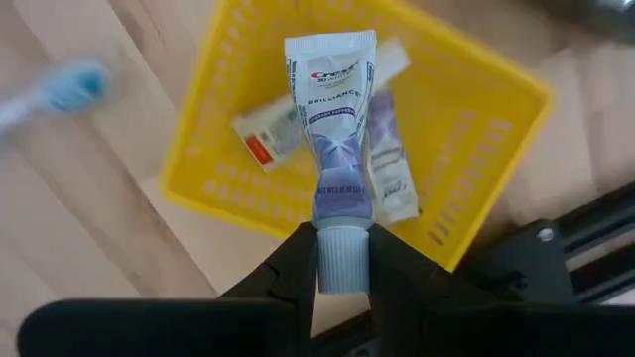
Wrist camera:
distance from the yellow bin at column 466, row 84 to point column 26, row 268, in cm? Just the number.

28.9

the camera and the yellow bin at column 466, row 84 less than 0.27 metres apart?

yes

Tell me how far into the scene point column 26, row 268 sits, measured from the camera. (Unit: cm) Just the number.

20.8

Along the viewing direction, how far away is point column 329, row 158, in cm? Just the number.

10.5

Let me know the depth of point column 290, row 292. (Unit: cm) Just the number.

6.3

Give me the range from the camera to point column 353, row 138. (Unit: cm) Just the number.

10.8

